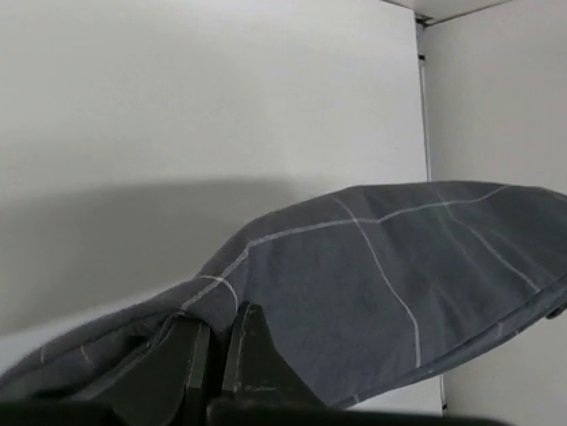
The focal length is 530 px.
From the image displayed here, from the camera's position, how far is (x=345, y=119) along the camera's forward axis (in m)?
0.736

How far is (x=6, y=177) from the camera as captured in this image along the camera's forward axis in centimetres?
41.4

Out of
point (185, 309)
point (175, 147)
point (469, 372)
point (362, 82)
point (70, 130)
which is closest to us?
point (185, 309)

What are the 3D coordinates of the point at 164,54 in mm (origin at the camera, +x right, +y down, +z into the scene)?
(-118, -157, 531)

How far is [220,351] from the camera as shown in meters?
0.112

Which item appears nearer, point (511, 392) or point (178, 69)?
point (178, 69)

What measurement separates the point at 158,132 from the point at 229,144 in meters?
0.091

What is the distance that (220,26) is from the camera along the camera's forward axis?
0.583m

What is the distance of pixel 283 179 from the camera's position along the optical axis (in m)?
0.643

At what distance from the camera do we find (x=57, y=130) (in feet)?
1.465

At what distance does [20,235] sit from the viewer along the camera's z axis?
418 mm

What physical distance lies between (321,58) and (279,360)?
2.125 feet

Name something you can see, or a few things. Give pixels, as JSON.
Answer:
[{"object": "cloth", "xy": [419, 270]}]

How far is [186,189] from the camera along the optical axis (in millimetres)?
536

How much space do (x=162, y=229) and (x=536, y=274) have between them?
0.330 meters

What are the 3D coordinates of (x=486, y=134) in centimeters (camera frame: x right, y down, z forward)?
(32.7, -12.6, 89.1)

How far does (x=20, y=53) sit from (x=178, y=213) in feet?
0.653
